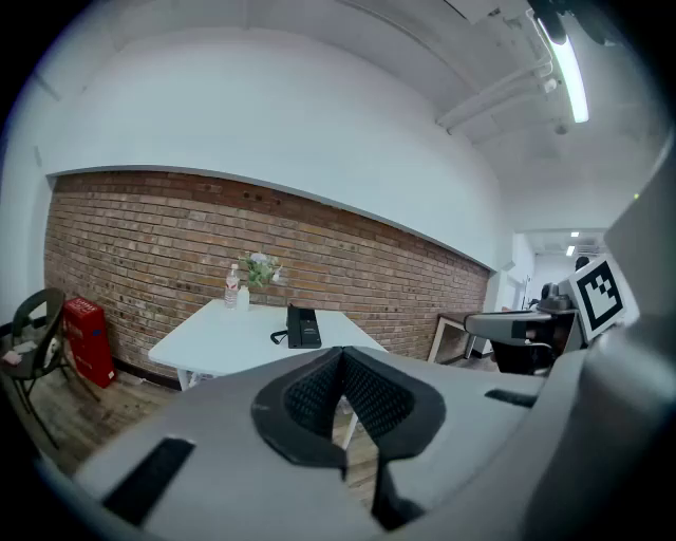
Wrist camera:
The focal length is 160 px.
How far away from the viewer does point column 321, row 208 sit?
A. 39.6 inches
B. 84.1 inches
Answer:
A
From the camera, how far is point column 404, row 149?
A. 62.3 inches
B. 27.6 inches
C. 41.5 inches
Answer:
C
Work out which of point column 401, row 249 and point column 226, row 332 is closer to the camera.
A. point column 226, row 332
B. point column 401, row 249
Answer:
A
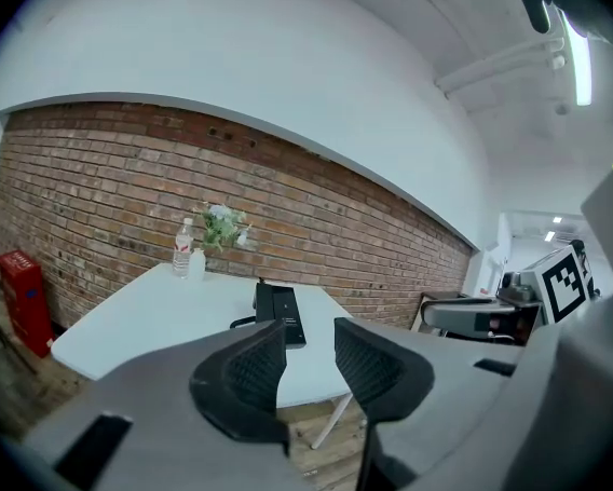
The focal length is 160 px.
How far away from the viewer does point column 411, row 231 sit?
A. 23.5 inches
B. 45.9 inches
C. 89.8 inches
D. 12.0 inches
Answer:
B
From the camera, how far is point column 318, row 360?
A. 13.8 inches
B. 6.6 inches
Answer:
A
Work out which of point column 435, row 256 and point column 234, row 246 is closer to the camera.
A. point column 435, row 256
B. point column 234, row 246
Answer:
B
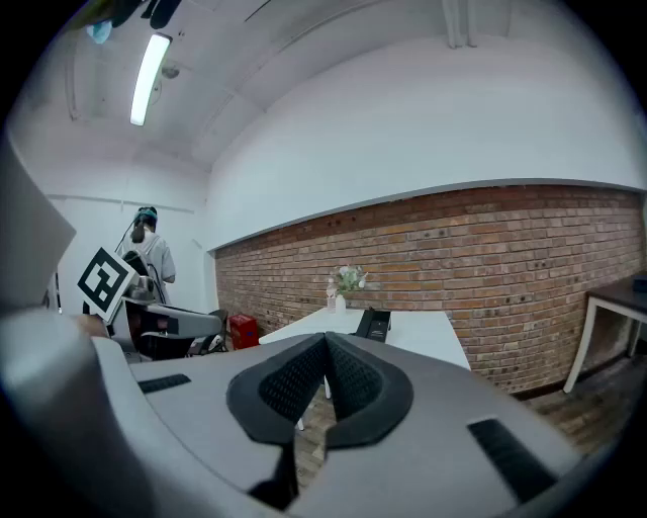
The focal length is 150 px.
How far away from the viewer does point column 295, row 141 sit?
A. 273.0 inches
B. 151.2 inches
C. 83.8 inches
D. 46.4 inches
Answer:
D
From the camera, how far is point column 311, row 280?
A. 48.9 inches
B. 26.3 inches
Answer:
A
Work out which of point column 226, row 272 and point column 430, row 304 is closer to the camera.
A. point column 226, row 272
B. point column 430, row 304
Answer:
B
